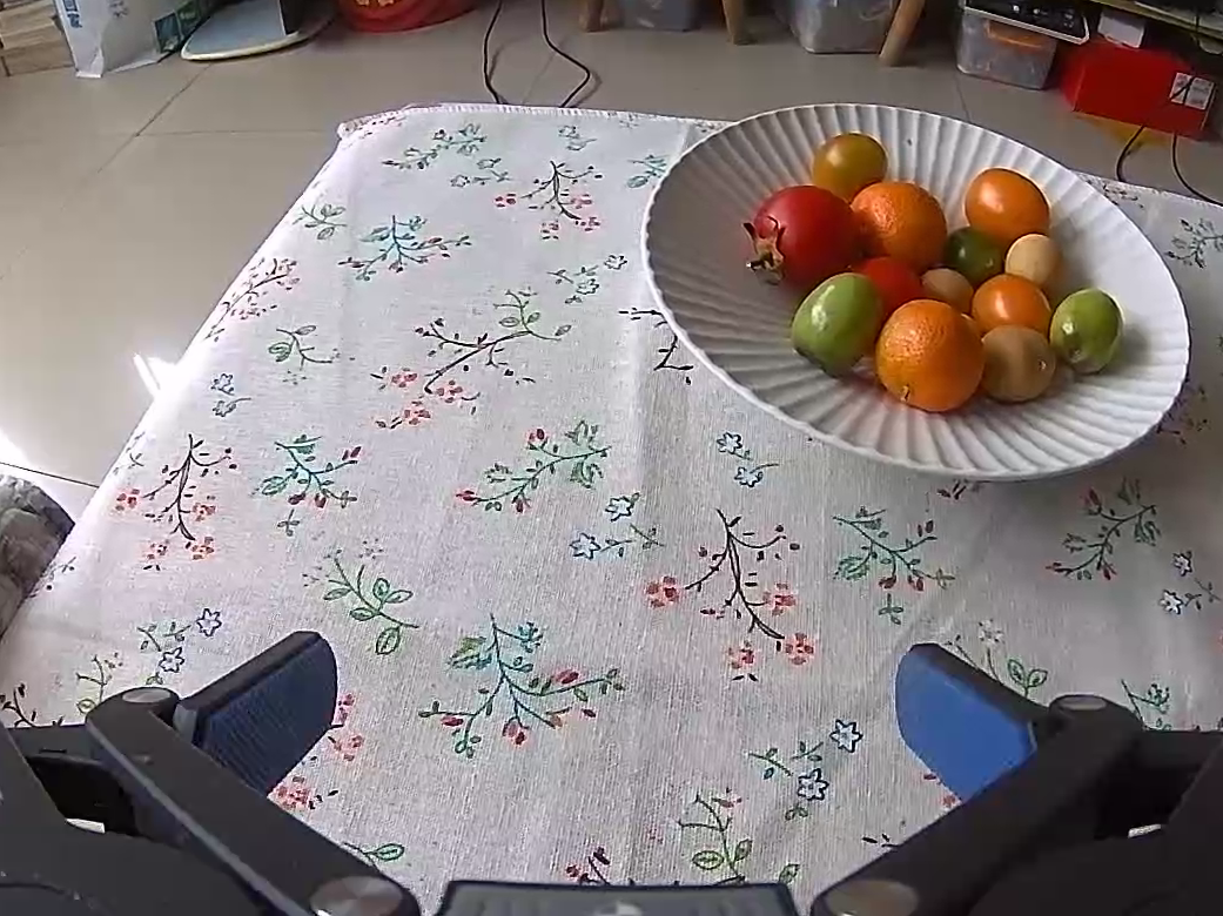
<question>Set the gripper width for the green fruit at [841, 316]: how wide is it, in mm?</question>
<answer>I'd put it at 26 mm.</answer>
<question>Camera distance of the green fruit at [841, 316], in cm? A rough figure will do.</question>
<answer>27 cm, roughly.</answer>
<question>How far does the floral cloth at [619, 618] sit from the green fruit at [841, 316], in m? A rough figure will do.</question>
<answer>About 0.12 m, straight-line.</answer>
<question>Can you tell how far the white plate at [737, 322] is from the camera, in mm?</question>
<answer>286 mm from the camera.</answer>
